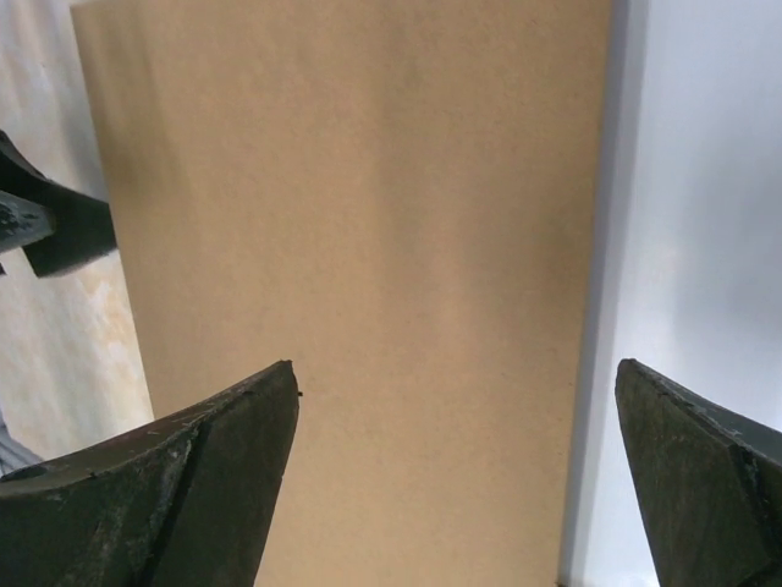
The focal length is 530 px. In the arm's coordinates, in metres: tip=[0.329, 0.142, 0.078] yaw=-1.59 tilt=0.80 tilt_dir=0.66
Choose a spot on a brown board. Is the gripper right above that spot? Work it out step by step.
Brown board: at (350, 141)
Going straight down, the gripper lands at: (546, 315)
Offset right in the image ≈ -0.093 m
Offset up in the image ≈ 0.062 m
Image right, in the arm's axes = (cos(yaw), sin(yaw)) = (cos(-1.59), sin(-1.59)) = (-0.019, -1.000)
Image up, in the arm's axes = (-sin(yaw), cos(yaw)) = (1.000, -0.019)
Move = offset right × image right + offset up × image up = -0.093 × (-0.019, -1.000) + 0.062 × (1.000, -0.019) = (0.064, 0.092) m
Target = tip + move = (0.329, 0.142) + (0.064, 0.092) = (0.393, 0.234) m
Length of the move = √(0.064² + 0.092²) = 0.112 m
Lined up (within 0.02 m)? 0.112 ≥ 0.02, so no
